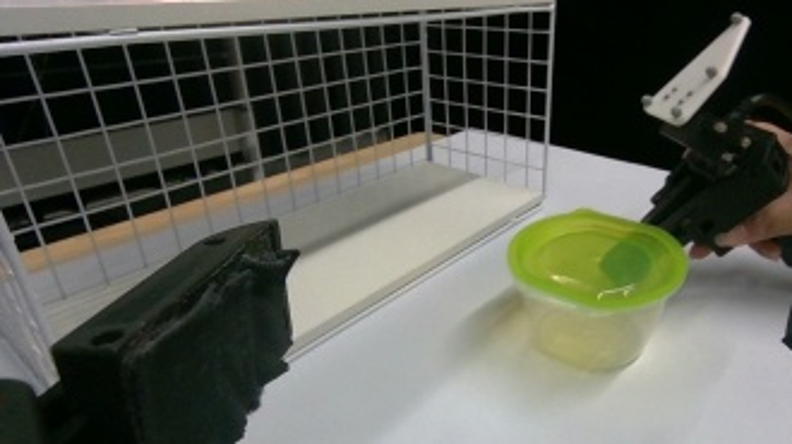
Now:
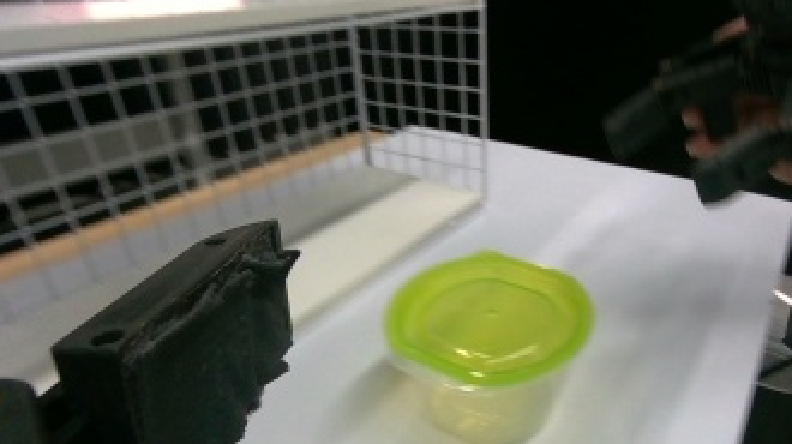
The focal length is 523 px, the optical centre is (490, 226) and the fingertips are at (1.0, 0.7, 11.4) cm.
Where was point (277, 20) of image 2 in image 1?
[348, 11]
